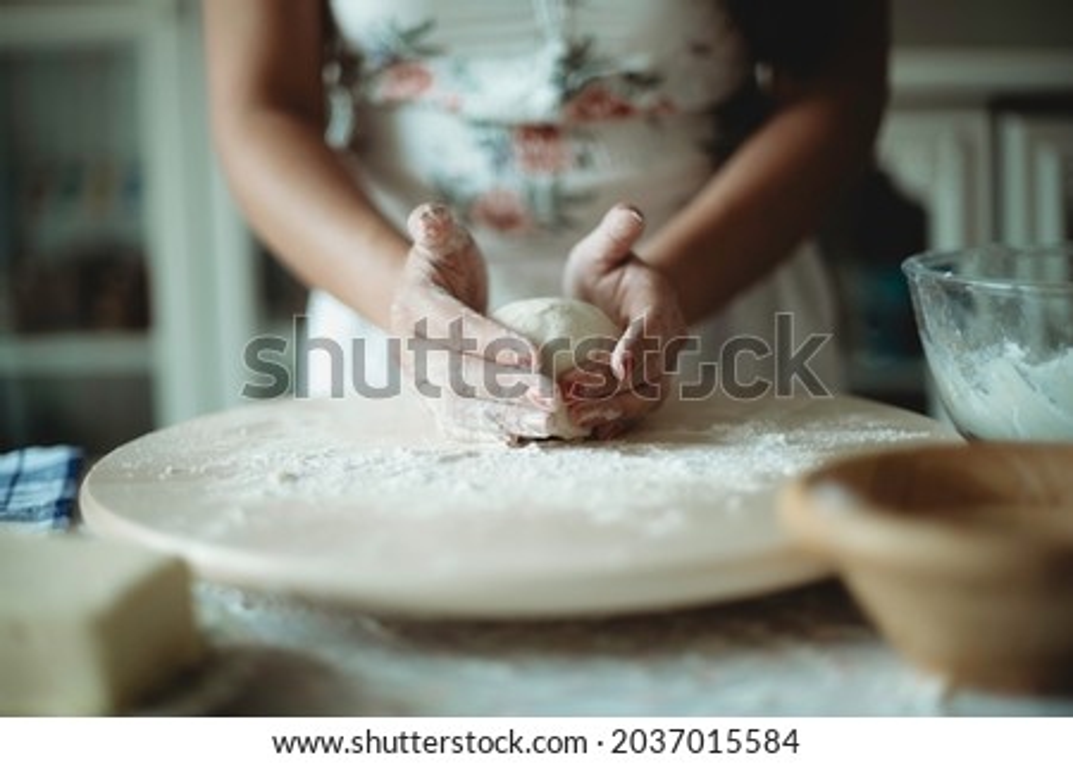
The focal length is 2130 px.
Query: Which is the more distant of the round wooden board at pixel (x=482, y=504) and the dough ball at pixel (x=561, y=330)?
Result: The dough ball.
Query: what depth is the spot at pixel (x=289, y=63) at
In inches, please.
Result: 65.3 in.
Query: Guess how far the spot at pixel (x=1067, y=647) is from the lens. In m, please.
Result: 0.994 m.
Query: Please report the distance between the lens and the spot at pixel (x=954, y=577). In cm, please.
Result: 96.5 cm.
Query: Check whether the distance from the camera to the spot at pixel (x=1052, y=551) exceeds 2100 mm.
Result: No.
